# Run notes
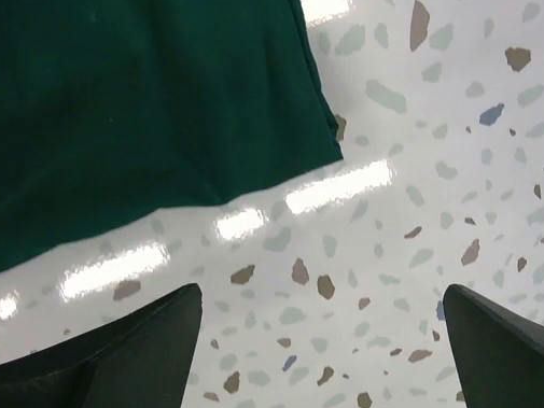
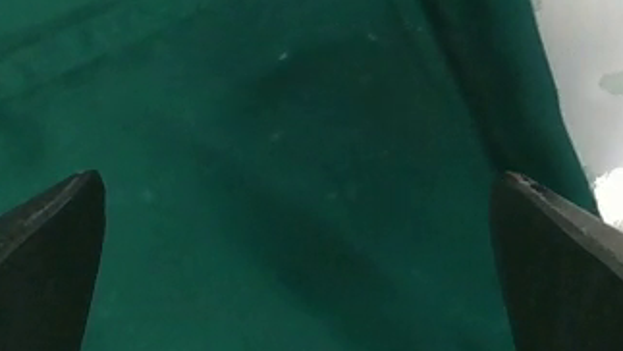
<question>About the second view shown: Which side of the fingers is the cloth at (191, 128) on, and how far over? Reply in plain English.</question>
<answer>The horizontal offset in the image from the tool tip to the cloth at (191, 128) is 2.5 cm left.</answer>
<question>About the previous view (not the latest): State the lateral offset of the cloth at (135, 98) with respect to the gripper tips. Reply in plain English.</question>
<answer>For the fingers to line up with the cloth at (135, 98), the hand should shift 10.6 cm left.</answer>
